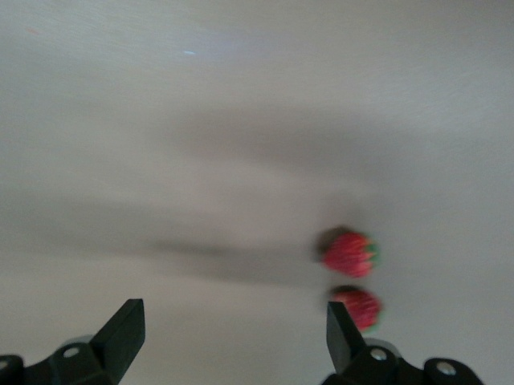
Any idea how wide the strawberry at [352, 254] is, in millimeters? 32 millimeters
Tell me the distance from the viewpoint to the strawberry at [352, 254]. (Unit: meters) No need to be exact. 0.21 meters
